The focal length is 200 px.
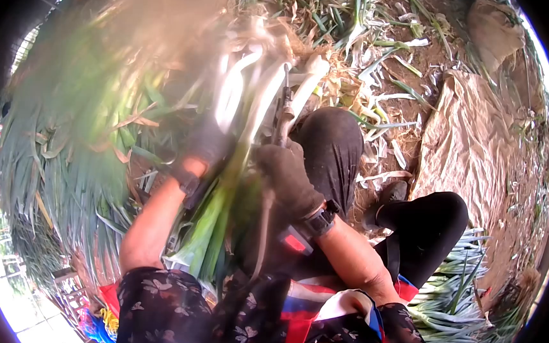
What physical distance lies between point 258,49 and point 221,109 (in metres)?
0.166

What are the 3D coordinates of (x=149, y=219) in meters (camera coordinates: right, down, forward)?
(-0.192, 0.074, 0.253)

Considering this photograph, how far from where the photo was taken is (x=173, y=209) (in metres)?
0.297

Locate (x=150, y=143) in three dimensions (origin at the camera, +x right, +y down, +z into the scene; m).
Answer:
(-0.346, -0.079, 0.466)

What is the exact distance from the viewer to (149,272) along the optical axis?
0.194m

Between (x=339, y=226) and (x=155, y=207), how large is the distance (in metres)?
0.291

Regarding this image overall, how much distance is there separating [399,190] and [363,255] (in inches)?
22.01

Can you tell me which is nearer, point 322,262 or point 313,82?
point 322,262

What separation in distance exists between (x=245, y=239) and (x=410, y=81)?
960 mm

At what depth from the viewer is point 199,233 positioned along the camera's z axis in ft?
1.024

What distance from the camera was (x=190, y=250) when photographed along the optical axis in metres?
0.305

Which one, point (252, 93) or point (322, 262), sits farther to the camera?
point (252, 93)

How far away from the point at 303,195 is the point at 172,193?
0.681 ft

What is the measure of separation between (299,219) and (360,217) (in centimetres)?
54.8

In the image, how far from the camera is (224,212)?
36.7 centimetres

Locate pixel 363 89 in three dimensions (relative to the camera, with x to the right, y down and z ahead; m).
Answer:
(0.380, -0.343, 0.718)

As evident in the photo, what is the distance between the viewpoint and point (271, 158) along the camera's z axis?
0.273m

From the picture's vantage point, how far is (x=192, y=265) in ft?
1.047

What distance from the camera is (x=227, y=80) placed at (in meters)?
0.388

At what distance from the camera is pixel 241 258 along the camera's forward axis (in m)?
0.382
